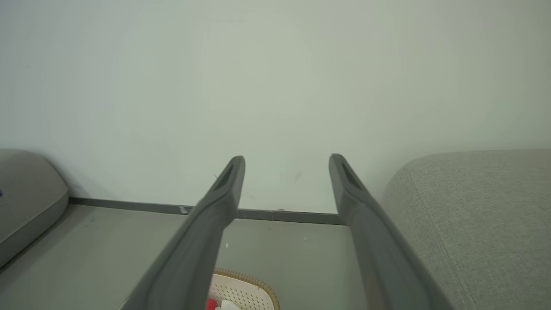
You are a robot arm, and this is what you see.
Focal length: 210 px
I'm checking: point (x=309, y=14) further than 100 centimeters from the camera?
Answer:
nope
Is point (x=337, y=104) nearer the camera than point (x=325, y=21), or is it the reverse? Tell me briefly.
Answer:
It looks like point (x=325, y=21) is nearer.
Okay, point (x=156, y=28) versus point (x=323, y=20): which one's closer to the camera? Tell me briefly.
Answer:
Closer: point (x=323, y=20)
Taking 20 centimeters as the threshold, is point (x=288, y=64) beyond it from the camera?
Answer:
yep
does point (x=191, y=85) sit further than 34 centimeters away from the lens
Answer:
yep
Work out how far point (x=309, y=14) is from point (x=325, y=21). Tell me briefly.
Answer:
I get 3.2 centimeters.
